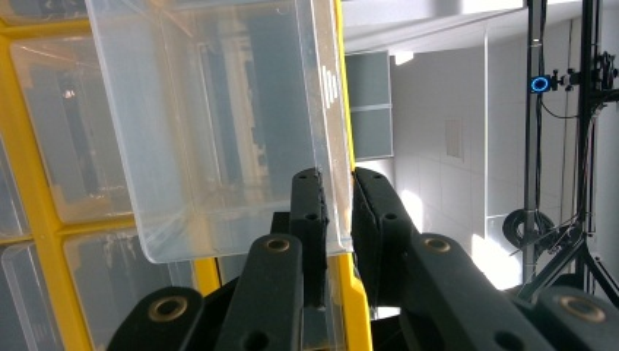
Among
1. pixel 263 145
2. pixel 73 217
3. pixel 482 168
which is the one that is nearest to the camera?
pixel 263 145

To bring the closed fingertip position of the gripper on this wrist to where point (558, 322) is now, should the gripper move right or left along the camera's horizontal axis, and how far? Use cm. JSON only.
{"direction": "right", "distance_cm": 3.2}

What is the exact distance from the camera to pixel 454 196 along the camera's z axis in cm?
248.2

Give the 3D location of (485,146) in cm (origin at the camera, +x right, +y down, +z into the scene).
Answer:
(117.8, -18.8, 210.0)

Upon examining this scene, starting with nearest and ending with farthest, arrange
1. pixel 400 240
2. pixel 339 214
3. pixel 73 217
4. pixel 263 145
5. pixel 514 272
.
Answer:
pixel 400 240 → pixel 339 214 → pixel 263 145 → pixel 73 217 → pixel 514 272

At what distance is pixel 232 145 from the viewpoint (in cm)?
18.6

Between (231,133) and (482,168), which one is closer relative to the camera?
(231,133)

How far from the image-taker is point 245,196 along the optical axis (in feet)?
0.620

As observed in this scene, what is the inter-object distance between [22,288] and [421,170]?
2.897 meters

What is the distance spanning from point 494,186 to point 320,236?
2355 mm

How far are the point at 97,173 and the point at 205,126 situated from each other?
8.1cm

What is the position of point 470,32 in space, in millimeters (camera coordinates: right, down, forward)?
(940, -823, 1824)

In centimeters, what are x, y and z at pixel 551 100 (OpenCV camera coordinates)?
(118.4, -36.6, 153.4)

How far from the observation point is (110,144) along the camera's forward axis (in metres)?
0.200

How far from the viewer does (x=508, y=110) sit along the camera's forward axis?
1.896 meters

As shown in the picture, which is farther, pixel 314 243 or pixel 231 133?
pixel 231 133

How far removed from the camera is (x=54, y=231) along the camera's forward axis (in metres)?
0.200

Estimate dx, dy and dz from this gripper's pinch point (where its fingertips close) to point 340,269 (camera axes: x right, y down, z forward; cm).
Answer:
(1.3, 5.6, 9.8)

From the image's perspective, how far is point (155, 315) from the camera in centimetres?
5.4

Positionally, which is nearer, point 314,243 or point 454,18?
point 314,243

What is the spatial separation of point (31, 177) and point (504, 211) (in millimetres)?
2350

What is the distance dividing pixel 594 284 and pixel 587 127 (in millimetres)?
651

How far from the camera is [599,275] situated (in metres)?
1.260

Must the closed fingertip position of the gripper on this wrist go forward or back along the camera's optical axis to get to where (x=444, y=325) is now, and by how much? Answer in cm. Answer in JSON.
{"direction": "back", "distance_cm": 5.9}

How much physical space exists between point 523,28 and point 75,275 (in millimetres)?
2175

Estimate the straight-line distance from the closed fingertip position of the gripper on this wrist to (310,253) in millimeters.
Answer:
35

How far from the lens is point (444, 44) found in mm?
2057
